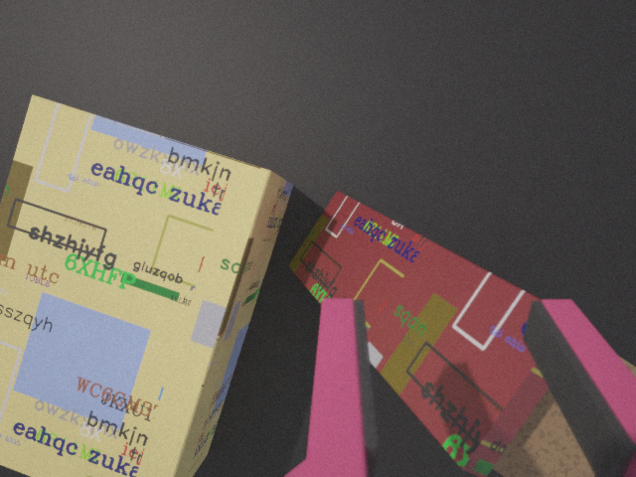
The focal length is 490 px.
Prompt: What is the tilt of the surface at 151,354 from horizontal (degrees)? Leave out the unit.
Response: 0

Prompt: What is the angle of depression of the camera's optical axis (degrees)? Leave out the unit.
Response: 85

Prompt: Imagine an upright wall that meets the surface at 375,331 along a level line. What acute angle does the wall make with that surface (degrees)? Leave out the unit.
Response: 30

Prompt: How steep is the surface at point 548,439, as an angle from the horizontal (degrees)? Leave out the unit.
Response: 0

